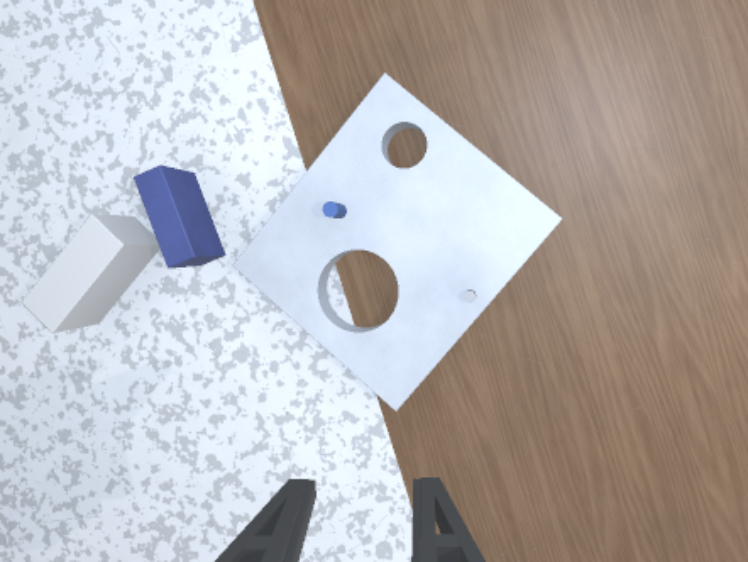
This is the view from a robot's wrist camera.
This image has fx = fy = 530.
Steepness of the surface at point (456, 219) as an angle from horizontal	0 deg
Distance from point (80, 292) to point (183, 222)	7.9 cm
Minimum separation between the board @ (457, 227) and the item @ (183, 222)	1.5 cm
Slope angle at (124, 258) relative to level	89 deg
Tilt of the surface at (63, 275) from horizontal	0 deg
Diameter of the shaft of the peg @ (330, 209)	0.9 cm
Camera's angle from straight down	14 deg
